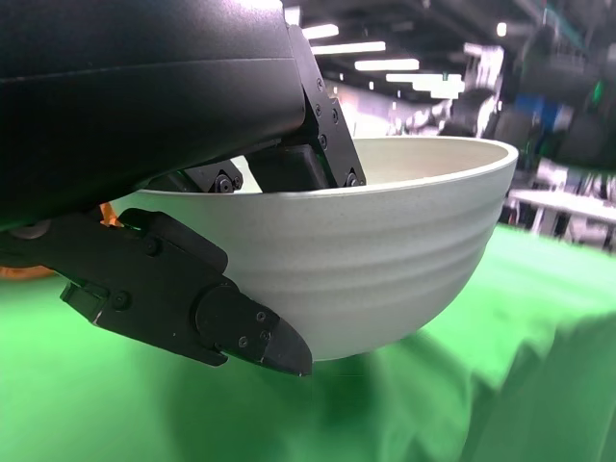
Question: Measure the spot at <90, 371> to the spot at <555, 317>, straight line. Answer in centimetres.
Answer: 39.9cm

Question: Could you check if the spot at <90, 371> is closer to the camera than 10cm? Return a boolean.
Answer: false

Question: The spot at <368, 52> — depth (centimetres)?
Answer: 501.9cm

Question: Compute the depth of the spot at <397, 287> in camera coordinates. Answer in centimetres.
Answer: 14.3cm

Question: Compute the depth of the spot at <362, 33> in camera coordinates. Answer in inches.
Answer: 195.4in

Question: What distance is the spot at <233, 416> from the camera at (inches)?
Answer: 7.3in

